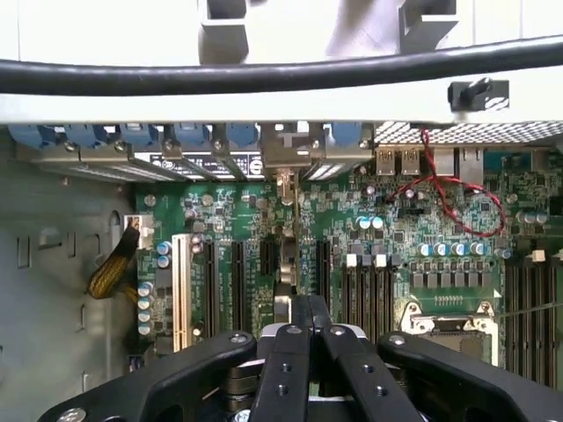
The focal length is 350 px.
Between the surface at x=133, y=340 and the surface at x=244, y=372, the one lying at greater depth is the surface at x=133, y=340.
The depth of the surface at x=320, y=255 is 0.25 m.
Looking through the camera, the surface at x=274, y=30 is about 0.27 m away.
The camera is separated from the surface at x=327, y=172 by 0.20 m.
